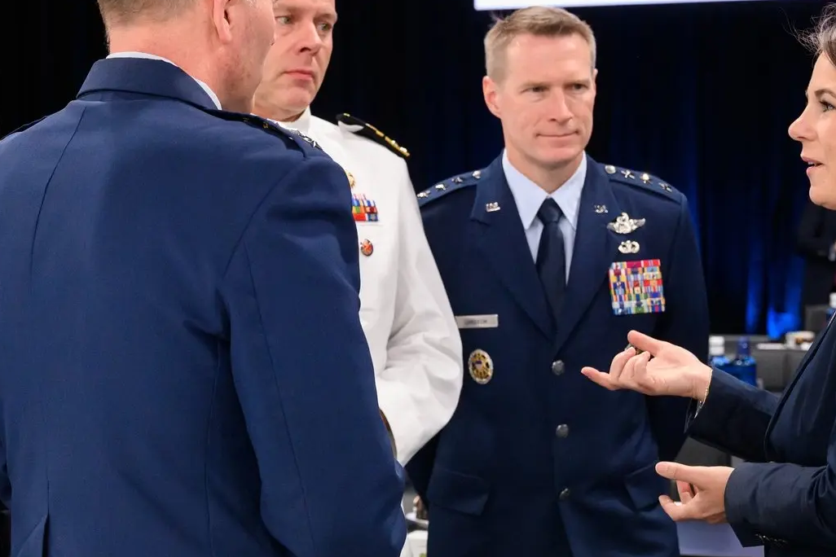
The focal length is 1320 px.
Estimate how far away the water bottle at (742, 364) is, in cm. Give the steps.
Opposite edges: (748, 338), (727, 373)
Actual size ≈ 15.4 cm
Size in pixels = sqrt((748 - 727)^2 + (373 - 338)^2) = 41 px
Depth = focal length * actual size / size in pixels = 1320 * 15.4 / 41 = 495.8 cm
